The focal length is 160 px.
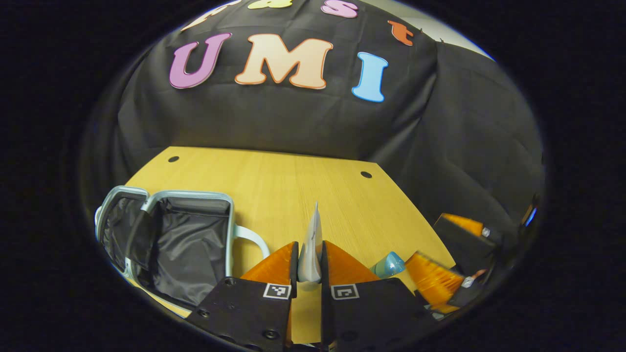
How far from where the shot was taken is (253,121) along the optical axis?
54.8cm

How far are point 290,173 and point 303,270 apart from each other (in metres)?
0.46

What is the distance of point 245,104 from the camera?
0.49 m

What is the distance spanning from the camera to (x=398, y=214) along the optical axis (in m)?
0.44

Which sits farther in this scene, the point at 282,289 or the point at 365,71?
the point at 365,71

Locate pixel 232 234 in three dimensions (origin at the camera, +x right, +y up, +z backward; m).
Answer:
(-0.138, -0.108, -0.227)

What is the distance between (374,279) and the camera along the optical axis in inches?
2.84

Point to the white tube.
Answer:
(312, 244)

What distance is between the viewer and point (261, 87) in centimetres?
46.1

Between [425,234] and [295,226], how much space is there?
404 mm

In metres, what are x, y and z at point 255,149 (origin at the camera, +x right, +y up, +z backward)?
(-0.249, 0.144, -0.634)

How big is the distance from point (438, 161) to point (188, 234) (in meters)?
1.02

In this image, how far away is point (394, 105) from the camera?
23.19 inches

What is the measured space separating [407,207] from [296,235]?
0.41 metres

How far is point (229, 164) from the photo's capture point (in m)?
0.51

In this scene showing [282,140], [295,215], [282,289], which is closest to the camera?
[282,289]

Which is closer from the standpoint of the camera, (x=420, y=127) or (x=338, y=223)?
(x=338, y=223)

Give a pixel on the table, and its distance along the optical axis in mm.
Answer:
(303, 185), 492 mm

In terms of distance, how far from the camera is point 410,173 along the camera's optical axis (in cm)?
74.8
